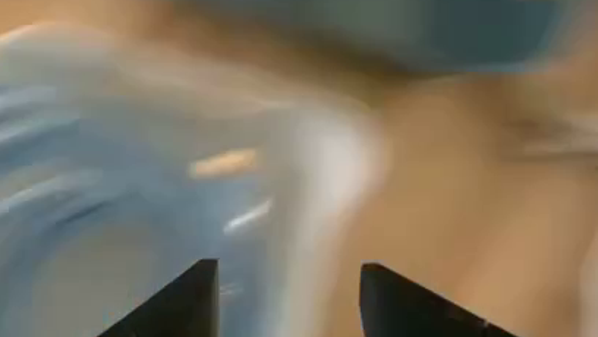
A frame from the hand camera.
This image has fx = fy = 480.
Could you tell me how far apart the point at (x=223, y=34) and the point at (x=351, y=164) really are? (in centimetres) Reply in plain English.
Straight-line distance, the point at (x=223, y=34) to the point at (x=351, y=164): 9.5 centimetres.

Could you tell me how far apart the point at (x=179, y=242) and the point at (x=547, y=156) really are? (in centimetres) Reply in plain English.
Straight-line distance, the point at (x=179, y=242) to the point at (x=547, y=156): 22.3 centimetres.

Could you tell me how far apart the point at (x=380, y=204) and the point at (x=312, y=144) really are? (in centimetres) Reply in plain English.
Straight-line distance, the point at (x=380, y=204) to the point at (x=312, y=144): 5.0 centimetres.

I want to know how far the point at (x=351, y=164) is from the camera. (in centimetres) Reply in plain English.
The point at (x=351, y=164) sits 26.2 centimetres from the camera.

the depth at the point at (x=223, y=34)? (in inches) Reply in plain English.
Along the camera's viewing axis, the point at (x=223, y=34) is 9.6 inches out.

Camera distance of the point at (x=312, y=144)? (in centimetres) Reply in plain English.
In camera coordinates, the point at (x=312, y=144) has a depth of 25.6 centimetres.

